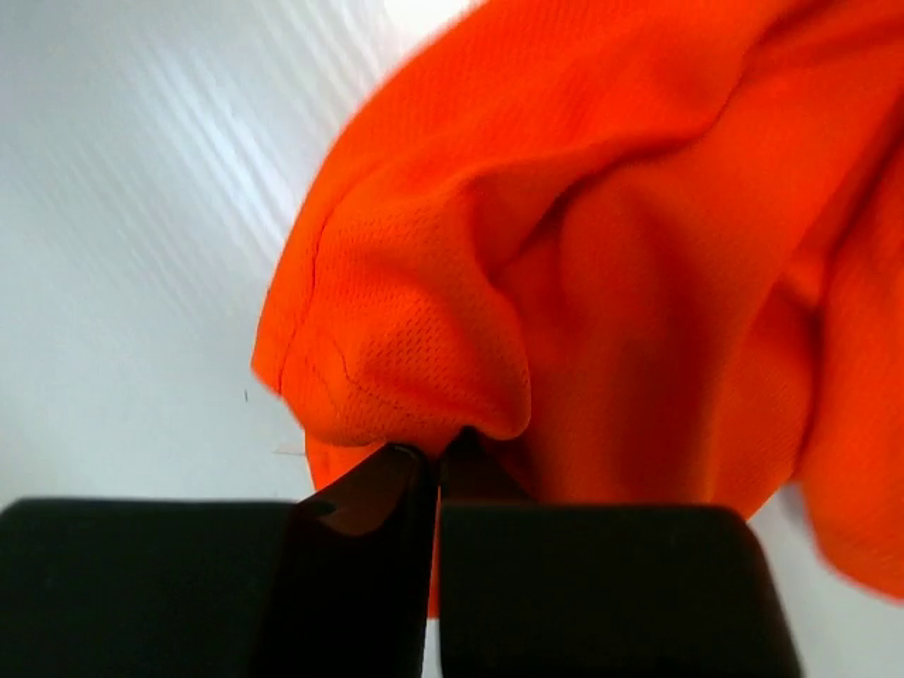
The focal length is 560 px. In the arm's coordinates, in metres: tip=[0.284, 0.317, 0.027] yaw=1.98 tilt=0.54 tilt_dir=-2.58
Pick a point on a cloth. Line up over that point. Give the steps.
Cloth: pixel (424, 382)
Where the gripper would land: (449, 383)
Error right in the image ≈ 0.002 m
Error up in the image ≈ 0.021 m
Image right, in the arm's axes = (cos(yaw), sin(yaw)) = (cos(1.98), sin(1.98)) = (-0.398, 0.917)
Image up, in the arm's axes = (-sin(yaw), cos(yaw)) = (-0.917, -0.398)
Move = error right × image right + error up × image up = 0.002 × (-0.398, 0.917) + 0.021 × (-0.917, -0.398) = (-0.020, -0.007) m
Target = tip + move = (0.284, 0.317) + (-0.020, -0.007) = (0.264, 0.310) m
Length of the move = √((-0.020)² + (-0.007)²) = 0.021 m
Lined up already (within 0.02 m)? 0.021 ≥ 0.02, so no
